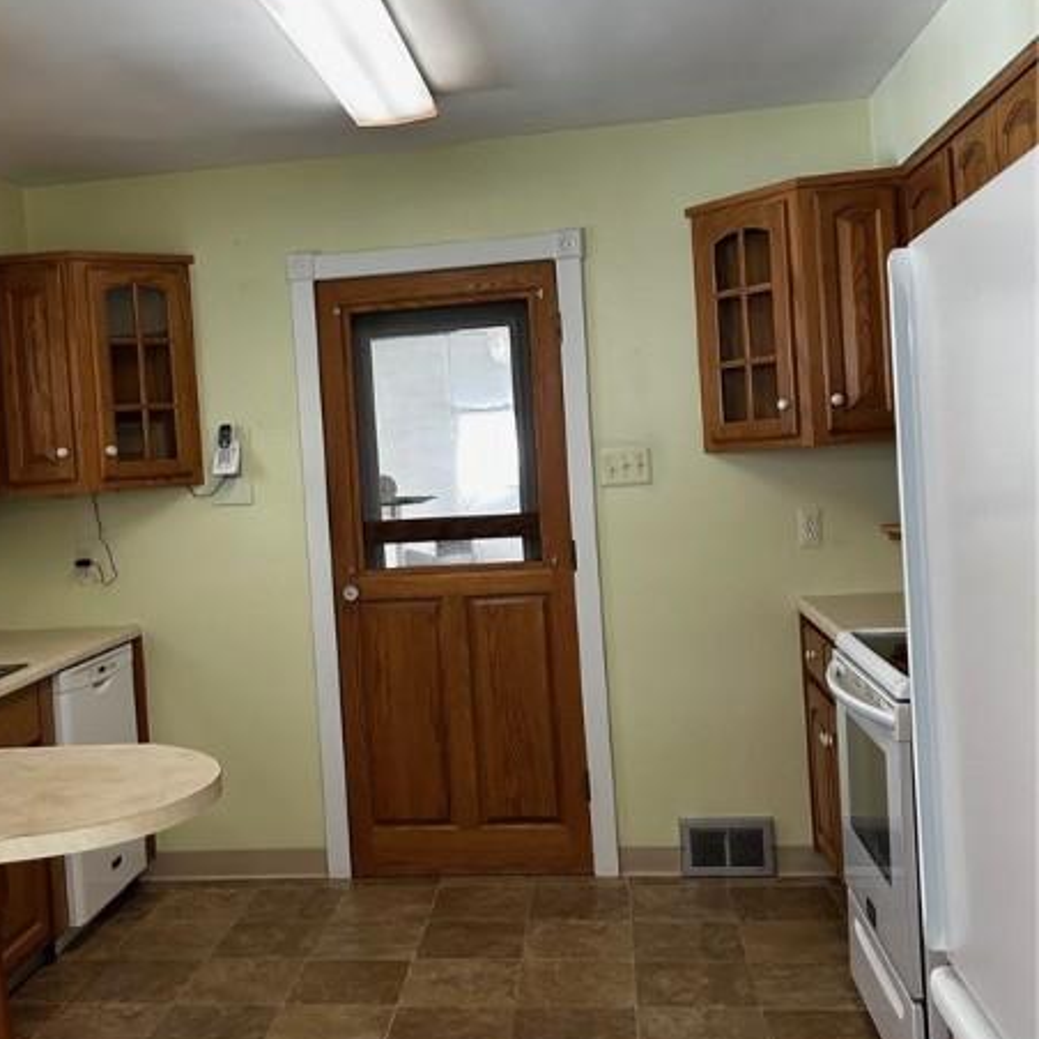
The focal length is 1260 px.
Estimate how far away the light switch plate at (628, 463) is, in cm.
418.4
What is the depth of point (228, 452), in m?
4.402
